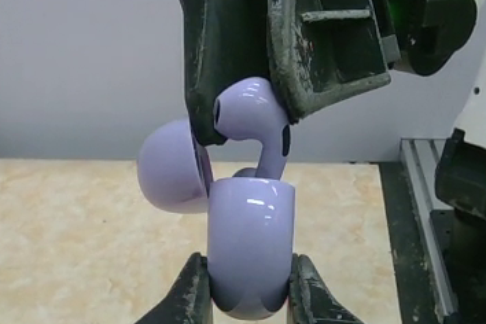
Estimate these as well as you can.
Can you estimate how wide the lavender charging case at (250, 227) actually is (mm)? It's about 20 millimeters across.
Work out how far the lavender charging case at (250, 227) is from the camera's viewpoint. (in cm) 12.0 centimeters.
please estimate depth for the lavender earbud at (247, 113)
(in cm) I'd say 11.7 centimeters.
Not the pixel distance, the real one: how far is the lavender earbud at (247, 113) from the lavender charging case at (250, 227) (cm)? I'd say 2.5 centimeters.
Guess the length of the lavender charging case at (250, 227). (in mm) It's about 34 millimeters long.
